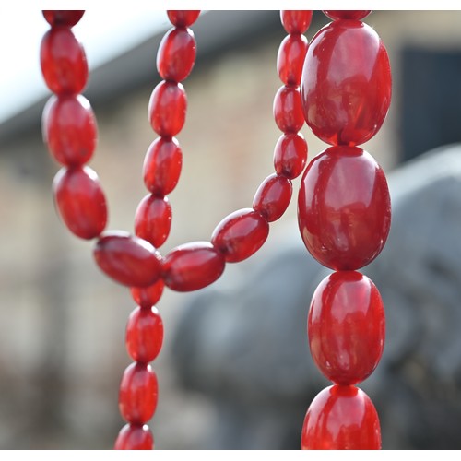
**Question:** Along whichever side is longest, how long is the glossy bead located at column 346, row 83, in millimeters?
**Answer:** I make the glossy bead located at column 346, row 83 about 27 mm.

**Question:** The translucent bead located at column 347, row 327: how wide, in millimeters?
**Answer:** Roughly 17 mm.

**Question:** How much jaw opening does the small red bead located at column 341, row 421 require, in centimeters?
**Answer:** Approximately 1.7 cm.

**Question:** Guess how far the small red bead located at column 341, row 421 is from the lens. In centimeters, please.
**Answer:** Roughly 28.1 cm.

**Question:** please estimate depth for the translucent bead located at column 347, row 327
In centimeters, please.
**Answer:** It's about 27.7 cm away.

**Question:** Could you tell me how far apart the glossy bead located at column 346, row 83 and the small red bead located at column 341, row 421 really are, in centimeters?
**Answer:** I'd say 7.6 cm.

